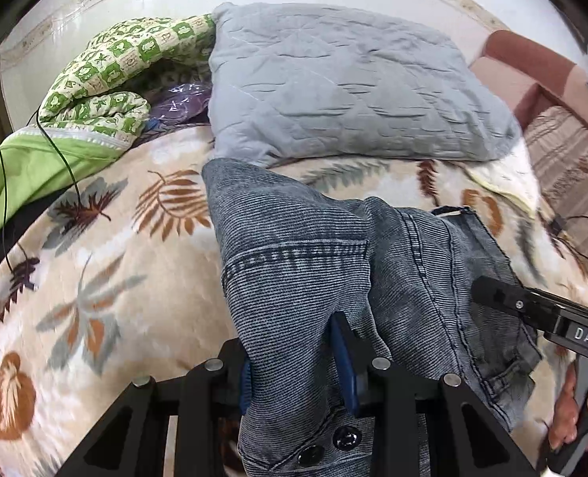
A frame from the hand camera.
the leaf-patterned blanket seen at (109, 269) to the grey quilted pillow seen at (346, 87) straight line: 39.6 cm
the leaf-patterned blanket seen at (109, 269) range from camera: 21.5 cm
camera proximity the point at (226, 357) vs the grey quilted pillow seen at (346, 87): the point at (226, 357)
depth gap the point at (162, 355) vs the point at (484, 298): 4.1 cm
